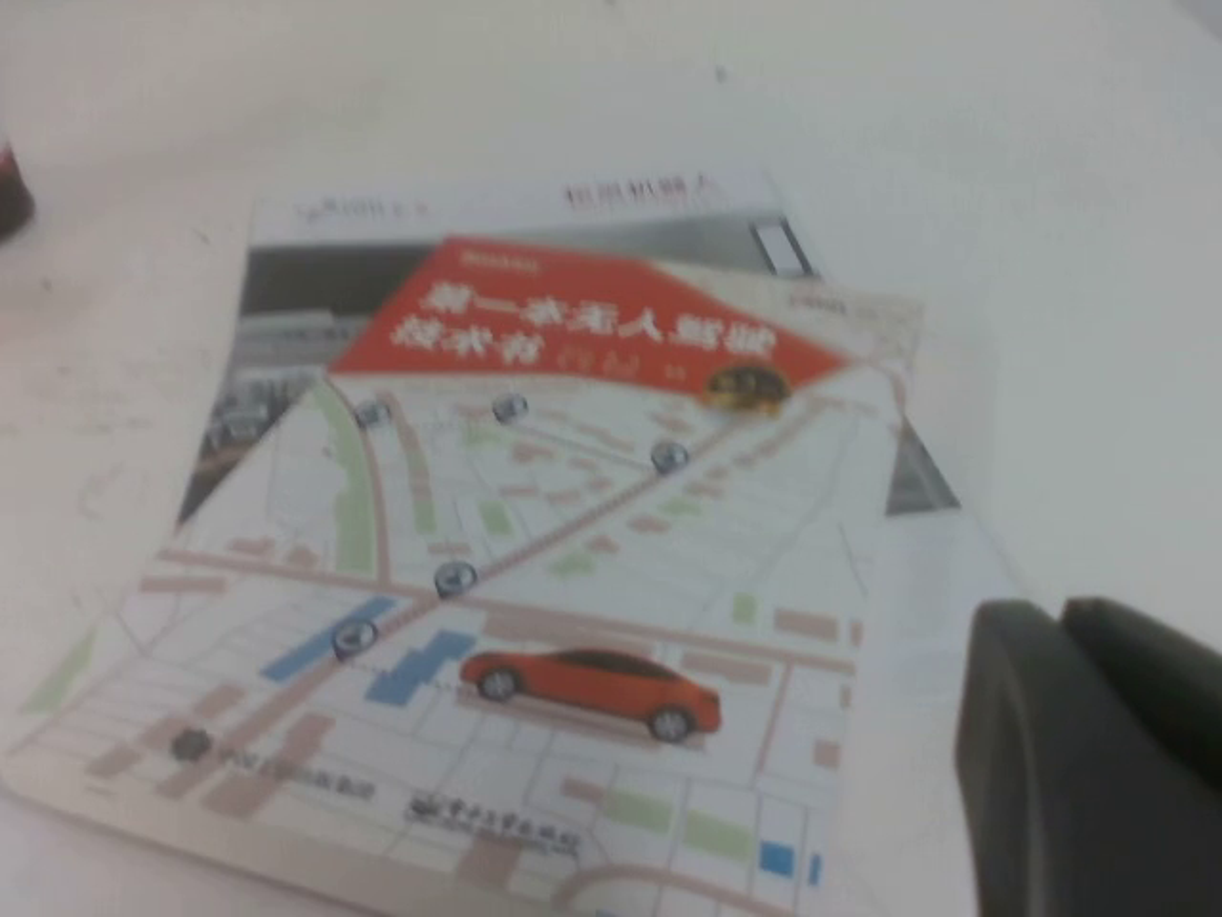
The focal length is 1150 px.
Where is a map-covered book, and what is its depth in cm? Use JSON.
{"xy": [503, 639], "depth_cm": 28.4}
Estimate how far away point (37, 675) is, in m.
0.288
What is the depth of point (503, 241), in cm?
42.6
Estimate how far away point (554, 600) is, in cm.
29.4
